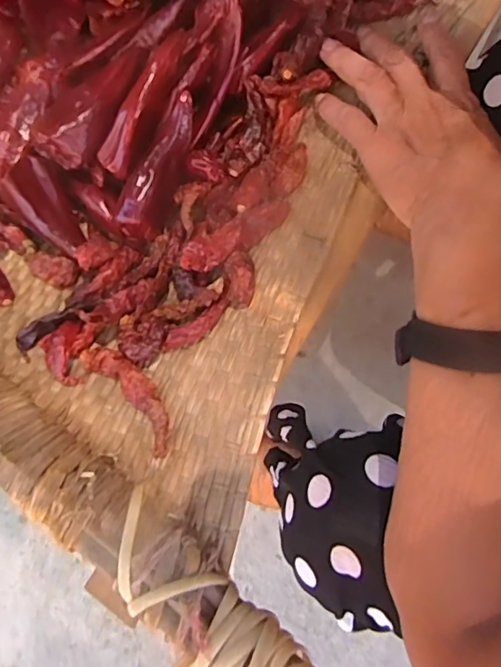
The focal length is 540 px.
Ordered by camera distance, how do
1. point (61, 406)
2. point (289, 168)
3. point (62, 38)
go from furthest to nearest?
point (62, 38), point (289, 168), point (61, 406)

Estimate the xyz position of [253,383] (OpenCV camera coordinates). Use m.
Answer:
(0.002, 0.025, 0.279)

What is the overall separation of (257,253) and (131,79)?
137 millimetres

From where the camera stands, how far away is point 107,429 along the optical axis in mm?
282

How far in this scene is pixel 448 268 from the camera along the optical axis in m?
0.276

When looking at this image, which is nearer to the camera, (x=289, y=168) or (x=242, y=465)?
(x=242, y=465)

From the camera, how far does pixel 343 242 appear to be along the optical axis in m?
0.309

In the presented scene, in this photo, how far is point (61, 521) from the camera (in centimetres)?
23.7

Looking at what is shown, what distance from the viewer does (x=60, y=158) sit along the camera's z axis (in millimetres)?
318

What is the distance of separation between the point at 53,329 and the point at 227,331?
0.100 m

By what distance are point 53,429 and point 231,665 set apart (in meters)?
0.131

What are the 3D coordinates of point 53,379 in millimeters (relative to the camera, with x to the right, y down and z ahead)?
(-108, 25, 298)

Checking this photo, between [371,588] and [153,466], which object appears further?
[371,588]

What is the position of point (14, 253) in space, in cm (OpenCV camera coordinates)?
(-15.2, -5.2, 34.3)

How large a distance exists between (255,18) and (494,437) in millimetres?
304

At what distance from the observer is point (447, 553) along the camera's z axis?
0.257 m

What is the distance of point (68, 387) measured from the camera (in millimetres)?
295

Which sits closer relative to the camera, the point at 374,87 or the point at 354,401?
the point at 374,87

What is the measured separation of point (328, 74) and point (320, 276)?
13.9 centimetres

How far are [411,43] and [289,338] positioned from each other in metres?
0.223

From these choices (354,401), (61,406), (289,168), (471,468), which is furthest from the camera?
(354,401)

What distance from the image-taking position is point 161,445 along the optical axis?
0.884 ft

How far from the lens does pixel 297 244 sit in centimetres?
31.2
